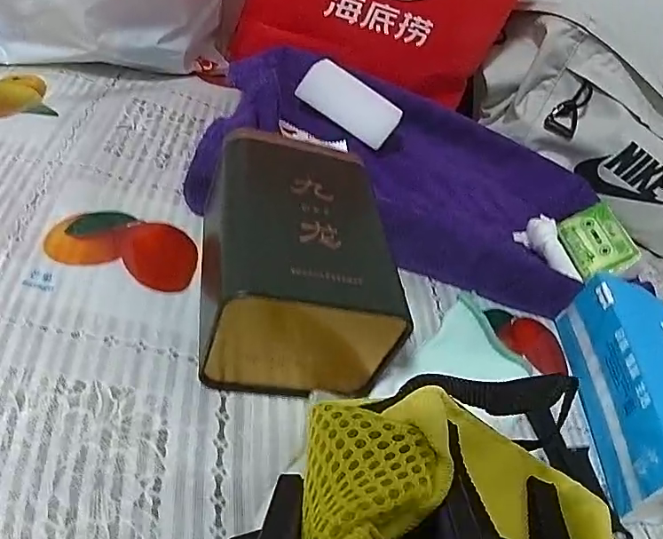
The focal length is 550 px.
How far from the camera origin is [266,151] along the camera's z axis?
267 millimetres

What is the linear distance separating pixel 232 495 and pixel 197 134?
26.4 centimetres

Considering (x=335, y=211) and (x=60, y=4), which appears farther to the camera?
(x=60, y=4)

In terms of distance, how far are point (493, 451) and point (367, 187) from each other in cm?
17.2

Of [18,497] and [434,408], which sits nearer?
[434,408]

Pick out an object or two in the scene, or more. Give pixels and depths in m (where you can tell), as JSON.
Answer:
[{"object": "small yellow mesh pouch", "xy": [376, 482]}, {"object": "dark green tin", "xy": [288, 268], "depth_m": 0.210}]

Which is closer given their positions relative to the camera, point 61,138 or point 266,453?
point 266,453

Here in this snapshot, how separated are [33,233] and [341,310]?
0.173 metres

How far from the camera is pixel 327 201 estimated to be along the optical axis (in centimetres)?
25.3

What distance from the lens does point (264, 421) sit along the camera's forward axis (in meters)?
0.230

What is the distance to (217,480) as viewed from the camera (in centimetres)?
20.0

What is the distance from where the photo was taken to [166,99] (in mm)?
394

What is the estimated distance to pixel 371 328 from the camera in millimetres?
218

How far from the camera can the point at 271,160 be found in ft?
0.861

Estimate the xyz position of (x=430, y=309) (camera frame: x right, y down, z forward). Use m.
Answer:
(0.060, 0.024, 0.326)

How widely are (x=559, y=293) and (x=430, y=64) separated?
0.255 metres

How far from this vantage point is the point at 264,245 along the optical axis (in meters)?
0.216

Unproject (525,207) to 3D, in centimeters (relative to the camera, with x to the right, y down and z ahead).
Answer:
(17.9, -6.1, 48.4)
